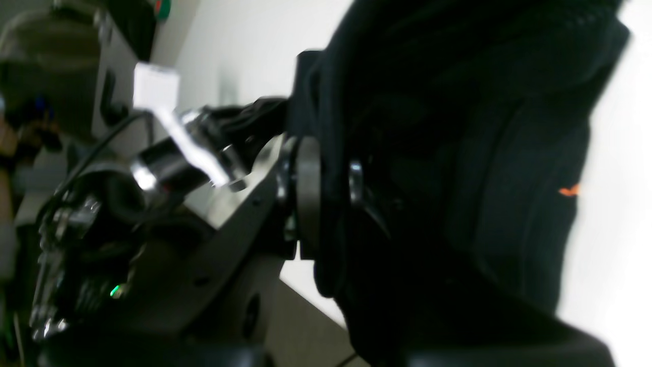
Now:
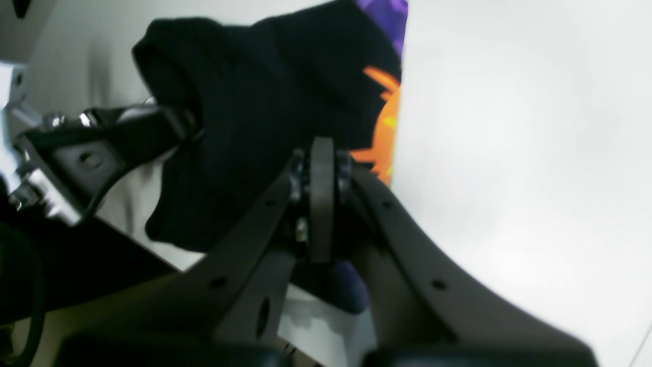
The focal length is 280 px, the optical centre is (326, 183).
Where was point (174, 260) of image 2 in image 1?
hidden
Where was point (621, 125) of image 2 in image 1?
out of view
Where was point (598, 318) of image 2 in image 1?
out of view
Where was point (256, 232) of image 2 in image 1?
on the gripper
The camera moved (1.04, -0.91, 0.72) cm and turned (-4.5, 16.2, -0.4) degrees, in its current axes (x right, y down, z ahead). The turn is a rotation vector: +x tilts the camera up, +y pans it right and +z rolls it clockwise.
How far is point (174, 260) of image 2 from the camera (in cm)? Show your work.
In image 1: hidden, so can't triangulate
Estimated depth ≈ 30.1 cm
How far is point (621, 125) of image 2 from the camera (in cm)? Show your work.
In image 1: out of view, so can't triangulate
Estimated depth ≈ 15.9 cm
